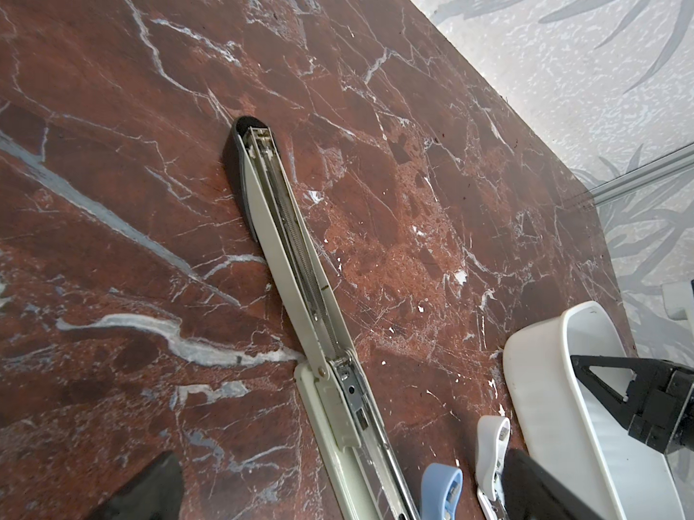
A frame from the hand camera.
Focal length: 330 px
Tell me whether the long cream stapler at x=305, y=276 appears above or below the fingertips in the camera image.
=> Above.
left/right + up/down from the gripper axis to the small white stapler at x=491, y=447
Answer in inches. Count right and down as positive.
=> (4.2, 4.3)
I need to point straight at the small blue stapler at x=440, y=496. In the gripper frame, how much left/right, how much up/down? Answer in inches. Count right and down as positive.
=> (2.2, 3.4)
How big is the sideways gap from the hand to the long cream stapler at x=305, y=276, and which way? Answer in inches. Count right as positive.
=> -0.7
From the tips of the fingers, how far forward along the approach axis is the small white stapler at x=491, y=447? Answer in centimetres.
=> 9.2
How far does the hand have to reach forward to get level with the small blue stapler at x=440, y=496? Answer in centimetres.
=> 4.7
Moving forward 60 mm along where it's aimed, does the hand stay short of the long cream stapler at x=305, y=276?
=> Yes.
